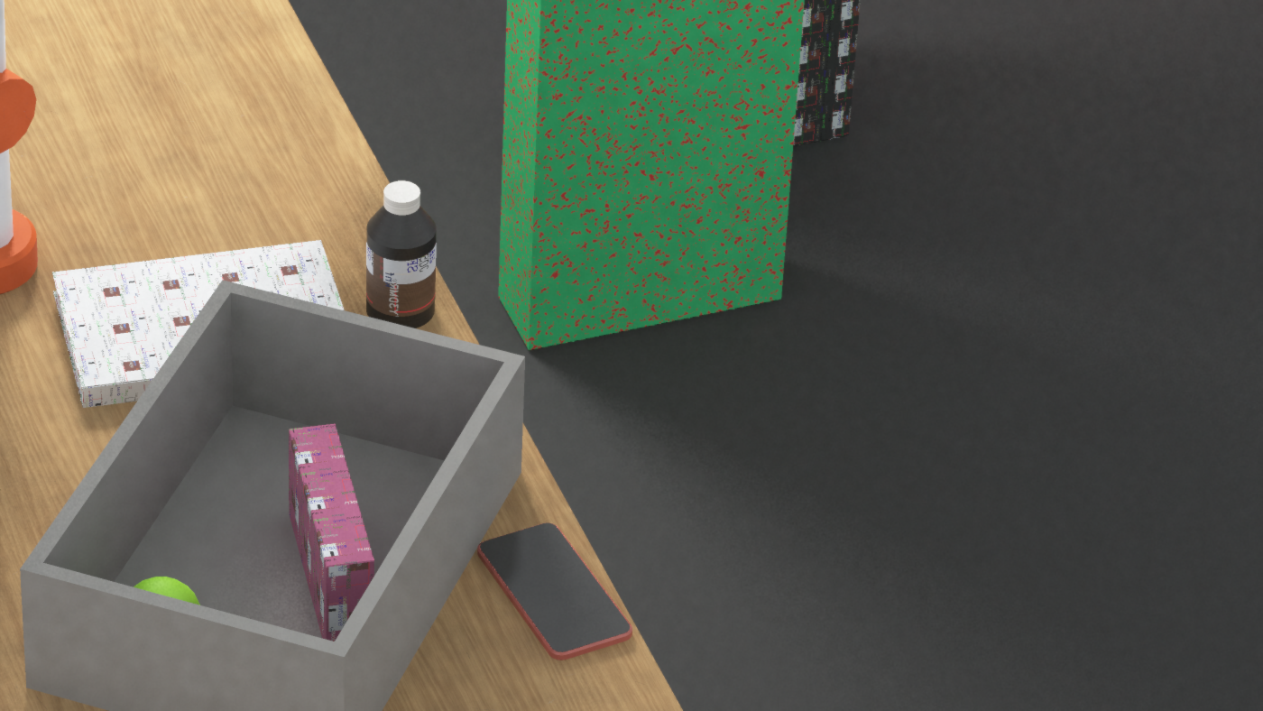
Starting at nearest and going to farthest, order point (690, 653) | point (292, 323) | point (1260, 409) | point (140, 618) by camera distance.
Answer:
1. point (140, 618)
2. point (292, 323)
3. point (690, 653)
4. point (1260, 409)

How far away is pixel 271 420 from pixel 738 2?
123.3 cm

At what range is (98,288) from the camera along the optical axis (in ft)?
12.862

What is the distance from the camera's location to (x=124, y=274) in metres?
3.936

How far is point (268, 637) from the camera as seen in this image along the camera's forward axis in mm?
3446

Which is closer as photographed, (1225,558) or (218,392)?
(218,392)

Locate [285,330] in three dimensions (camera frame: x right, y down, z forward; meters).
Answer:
(-0.278, -0.020, 3.767)

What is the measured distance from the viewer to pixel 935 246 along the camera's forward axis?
5.281 meters

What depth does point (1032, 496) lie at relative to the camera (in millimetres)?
4947

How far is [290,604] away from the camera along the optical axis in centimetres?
364.8

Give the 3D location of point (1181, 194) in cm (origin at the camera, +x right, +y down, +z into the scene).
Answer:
(63.0, -18.5, 537.7)

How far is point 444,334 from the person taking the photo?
12.878 ft

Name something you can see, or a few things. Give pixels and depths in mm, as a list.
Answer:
- box (327,526): 3587 mm

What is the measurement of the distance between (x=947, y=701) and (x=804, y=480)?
14.25 inches

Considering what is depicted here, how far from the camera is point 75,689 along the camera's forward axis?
11.646 feet

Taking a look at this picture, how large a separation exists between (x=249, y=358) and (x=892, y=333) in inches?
58.32

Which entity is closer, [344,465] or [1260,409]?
[344,465]

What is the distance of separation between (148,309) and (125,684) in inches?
18.55
